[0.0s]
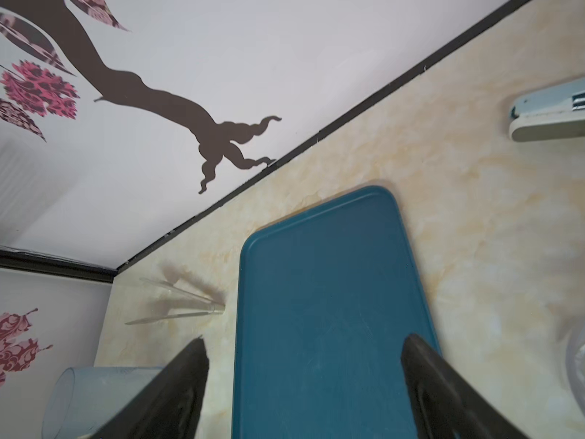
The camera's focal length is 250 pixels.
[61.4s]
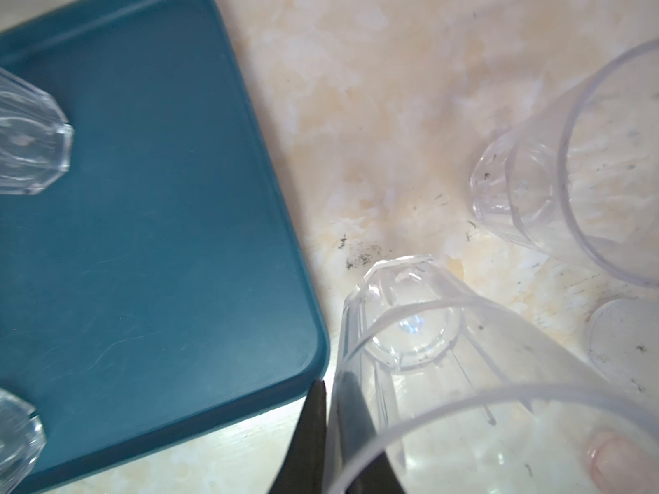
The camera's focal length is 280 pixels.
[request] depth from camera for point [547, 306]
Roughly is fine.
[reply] The depth is 191 millimetres.
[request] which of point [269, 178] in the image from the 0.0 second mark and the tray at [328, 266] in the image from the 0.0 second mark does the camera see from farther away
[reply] That would be point [269, 178] in the image from the 0.0 second mark.
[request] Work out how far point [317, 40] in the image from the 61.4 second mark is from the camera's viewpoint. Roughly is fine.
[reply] It's about 181 millimetres away.
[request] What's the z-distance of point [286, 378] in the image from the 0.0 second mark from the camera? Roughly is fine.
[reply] Approximately 320 millimetres.
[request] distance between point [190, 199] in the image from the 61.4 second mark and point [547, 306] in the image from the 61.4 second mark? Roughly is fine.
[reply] Straight line: 256 millimetres.
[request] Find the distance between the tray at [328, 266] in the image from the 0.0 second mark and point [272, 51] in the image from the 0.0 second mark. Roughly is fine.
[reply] Around 298 millimetres.
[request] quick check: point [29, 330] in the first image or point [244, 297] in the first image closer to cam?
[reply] point [244, 297] in the first image
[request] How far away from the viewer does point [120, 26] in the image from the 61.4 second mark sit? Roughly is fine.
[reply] Roughly 182 millimetres.
